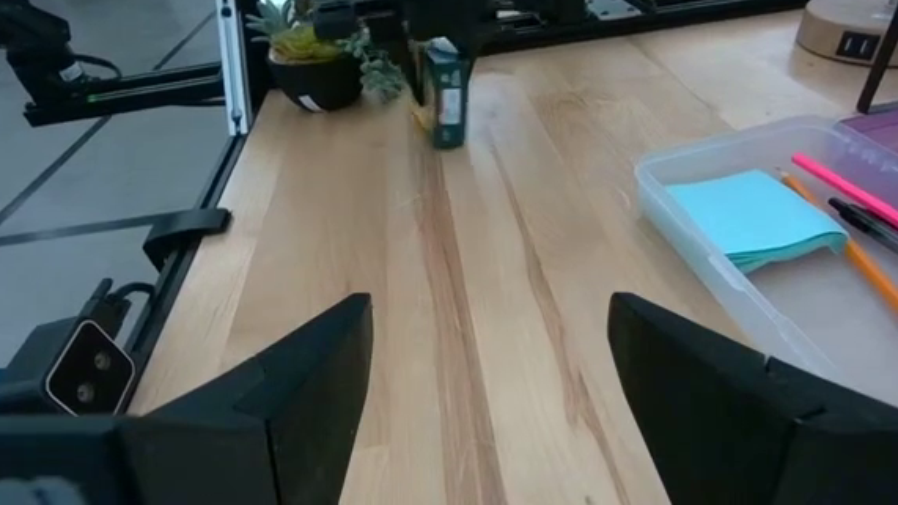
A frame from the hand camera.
Where would the black pen @ (870, 224) land, bottom or top, once the image is given a quarter-turn counterclockwise?
A: top
B: bottom
A

Nudging the pencil @ (890, 293) sideways with fingers on its left side in the camera's view: toward the gripper or away from the gripper?
A: away from the gripper
B: toward the gripper
A

A puck slides from the black pen @ (870, 224) horizontally toward the right border of the image. Will it go over the image's central vertical line?
A: yes
B: no
B

Should an alarm that triggers when the pencil @ (890, 293) is left of the gripper in the camera view stay silent?
A: no
B: yes
B

